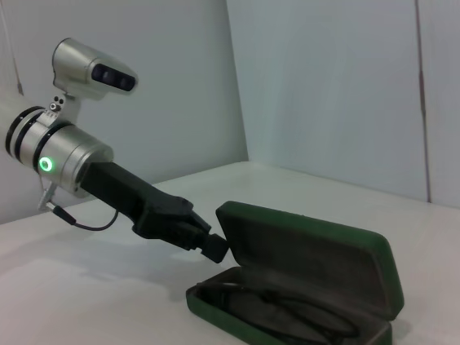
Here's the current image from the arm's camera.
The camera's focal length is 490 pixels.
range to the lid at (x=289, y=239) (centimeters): 37.6
